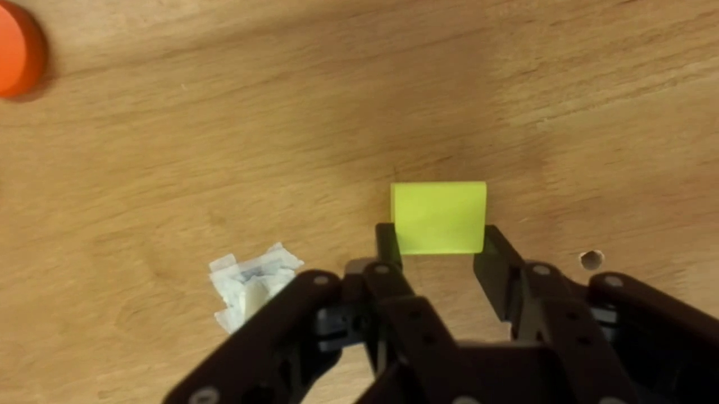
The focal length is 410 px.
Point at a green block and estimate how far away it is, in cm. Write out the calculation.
Pixel: (438, 208)
Endpoints: (392, 219), (485, 217)
Size in pixels = sqrt((485 - 392)^2 + (219 - 217)^2) = 93 px
True size: about 3.6 cm
Depth = focal length * true size / size in pixels = 410 * 3.6 / 93 = 15.9 cm
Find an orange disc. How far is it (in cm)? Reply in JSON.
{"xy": [23, 48], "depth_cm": 15.6}
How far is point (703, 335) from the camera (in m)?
0.10
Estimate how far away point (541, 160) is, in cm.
18.1
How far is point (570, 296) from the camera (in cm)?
11.1
